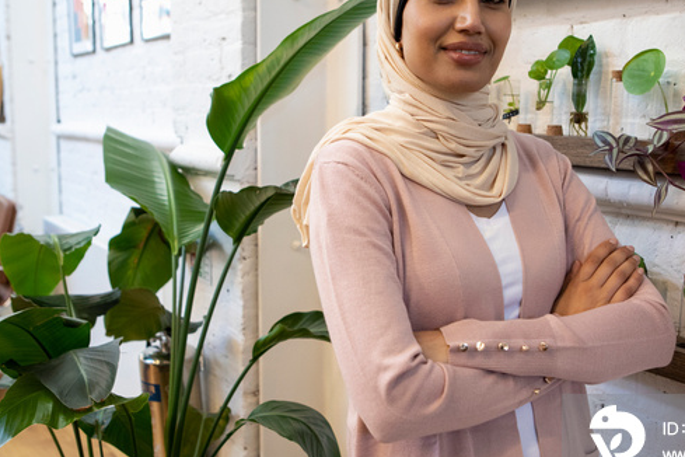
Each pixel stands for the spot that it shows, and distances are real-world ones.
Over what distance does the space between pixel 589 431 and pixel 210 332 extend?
1583 mm

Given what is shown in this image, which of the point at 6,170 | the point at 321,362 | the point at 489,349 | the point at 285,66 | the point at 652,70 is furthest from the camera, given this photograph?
the point at 6,170

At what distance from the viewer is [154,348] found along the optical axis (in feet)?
8.39

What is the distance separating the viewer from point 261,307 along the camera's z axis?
7.79 feet

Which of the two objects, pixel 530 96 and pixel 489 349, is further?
pixel 530 96

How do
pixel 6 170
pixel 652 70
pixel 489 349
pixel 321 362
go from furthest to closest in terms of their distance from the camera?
pixel 6 170 > pixel 321 362 > pixel 652 70 > pixel 489 349

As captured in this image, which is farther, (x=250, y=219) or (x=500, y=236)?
(x=250, y=219)

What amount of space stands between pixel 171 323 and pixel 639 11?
146cm

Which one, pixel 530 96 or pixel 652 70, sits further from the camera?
pixel 530 96

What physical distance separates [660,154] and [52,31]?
488 cm

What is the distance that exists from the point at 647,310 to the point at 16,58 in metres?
5.26

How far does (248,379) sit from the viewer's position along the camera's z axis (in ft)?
7.87

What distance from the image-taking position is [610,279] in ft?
4.06

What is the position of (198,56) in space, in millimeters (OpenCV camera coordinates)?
(-486, -578, 2516)

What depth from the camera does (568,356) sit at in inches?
44.9

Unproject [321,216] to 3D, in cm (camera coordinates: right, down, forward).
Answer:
(-3, -2, 117)

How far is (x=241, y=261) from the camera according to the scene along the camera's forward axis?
7.75ft

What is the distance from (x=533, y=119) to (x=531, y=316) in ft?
2.16

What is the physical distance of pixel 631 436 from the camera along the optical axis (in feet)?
5.22

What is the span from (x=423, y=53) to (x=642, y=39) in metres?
0.57

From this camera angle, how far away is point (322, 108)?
242 centimetres

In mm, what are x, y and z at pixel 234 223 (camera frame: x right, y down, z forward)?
(-272, -12, 1884)

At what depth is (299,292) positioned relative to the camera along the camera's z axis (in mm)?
2455
